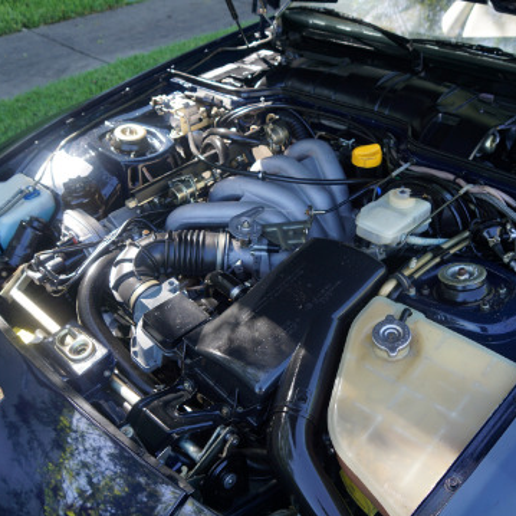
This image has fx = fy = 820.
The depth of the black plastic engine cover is 119.2 centimetres.
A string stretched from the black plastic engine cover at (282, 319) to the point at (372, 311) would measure 13.2 centimetres.
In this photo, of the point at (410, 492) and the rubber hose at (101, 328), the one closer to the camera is the point at (410, 492).
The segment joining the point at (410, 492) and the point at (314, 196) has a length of 71.1 centimetres.
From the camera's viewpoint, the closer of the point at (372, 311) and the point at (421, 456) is the point at (421, 456).
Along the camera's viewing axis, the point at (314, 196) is 156.2 centimetres out.
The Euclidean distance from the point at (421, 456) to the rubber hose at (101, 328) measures 58.6 centimetres.
